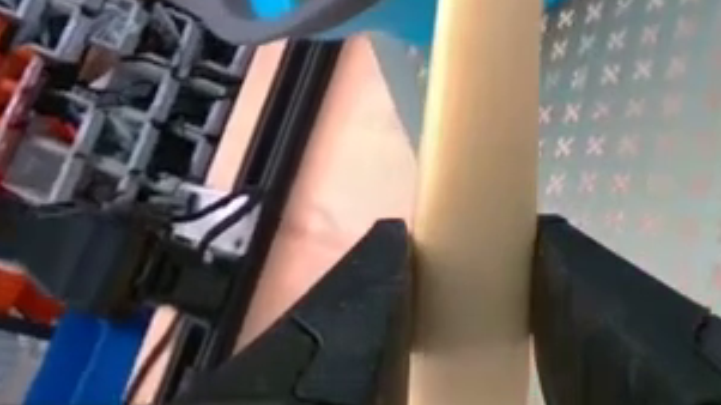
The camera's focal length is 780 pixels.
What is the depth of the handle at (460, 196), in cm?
10.0
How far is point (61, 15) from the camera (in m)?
2.098
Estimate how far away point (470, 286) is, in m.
0.100
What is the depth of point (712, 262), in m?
0.181
